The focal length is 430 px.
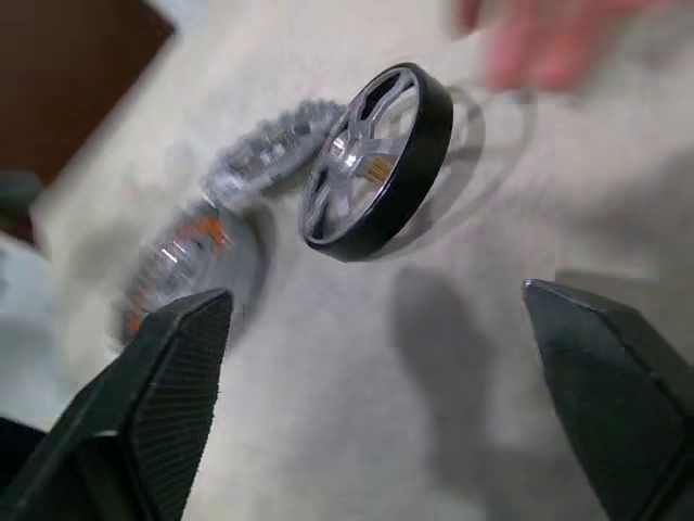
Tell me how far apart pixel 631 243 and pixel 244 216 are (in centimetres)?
21.0

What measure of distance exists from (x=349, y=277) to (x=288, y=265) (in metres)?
0.048

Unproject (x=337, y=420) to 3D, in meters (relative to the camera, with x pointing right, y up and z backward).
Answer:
(-0.001, -0.056, -0.150)

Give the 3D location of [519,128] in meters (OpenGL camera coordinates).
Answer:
(0.066, 0.048, -0.158)

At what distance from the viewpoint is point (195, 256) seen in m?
0.235

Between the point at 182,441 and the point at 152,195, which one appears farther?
the point at 152,195

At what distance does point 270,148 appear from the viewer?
0.249 m

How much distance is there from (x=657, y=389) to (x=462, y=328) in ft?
0.242

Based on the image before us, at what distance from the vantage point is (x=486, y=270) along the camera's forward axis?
0.457 ft

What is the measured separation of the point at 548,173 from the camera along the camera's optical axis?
141 millimetres

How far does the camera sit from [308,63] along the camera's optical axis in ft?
1.066

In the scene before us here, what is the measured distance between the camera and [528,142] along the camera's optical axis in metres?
0.152

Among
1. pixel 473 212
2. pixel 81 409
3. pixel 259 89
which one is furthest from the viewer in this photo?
pixel 259 89

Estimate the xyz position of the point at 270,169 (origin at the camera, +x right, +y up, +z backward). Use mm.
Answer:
(-39, 50, -238)

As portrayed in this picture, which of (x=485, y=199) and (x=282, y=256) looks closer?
(x=485, y=199)

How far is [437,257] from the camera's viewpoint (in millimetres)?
155

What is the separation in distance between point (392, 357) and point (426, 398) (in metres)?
0.021

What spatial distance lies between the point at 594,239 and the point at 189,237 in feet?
0.672

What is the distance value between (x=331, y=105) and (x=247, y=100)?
5.91 inches

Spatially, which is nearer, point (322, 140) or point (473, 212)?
point (473, 212)

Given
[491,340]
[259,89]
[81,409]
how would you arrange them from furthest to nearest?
1. [259,89]
2. [491,340]
3. [81,409]

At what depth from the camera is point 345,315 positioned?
173 mm

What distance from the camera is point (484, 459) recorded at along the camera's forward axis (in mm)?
111
